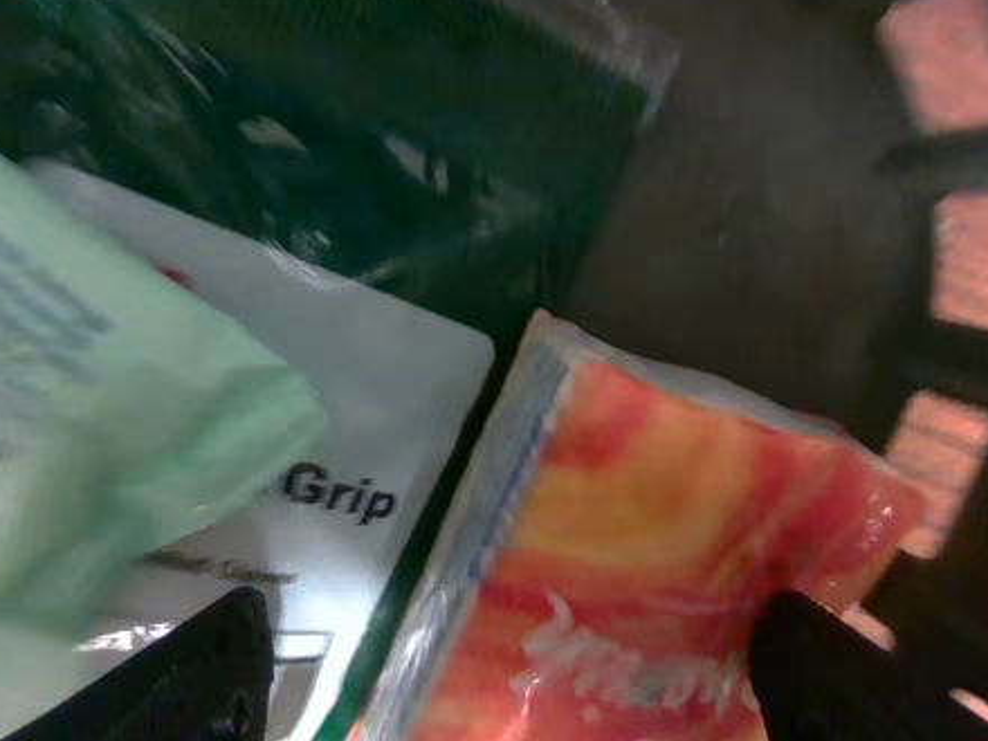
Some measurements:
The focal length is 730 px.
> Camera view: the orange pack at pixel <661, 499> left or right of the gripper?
Should be right.
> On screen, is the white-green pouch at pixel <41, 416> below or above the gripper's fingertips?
In the image, the white-green pouch at pixel <41, 416> is above the gripper's fingertips.
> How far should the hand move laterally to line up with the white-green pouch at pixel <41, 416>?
Should be 4.2 centimetres to the left.
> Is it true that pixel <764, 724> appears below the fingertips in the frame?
Yes.
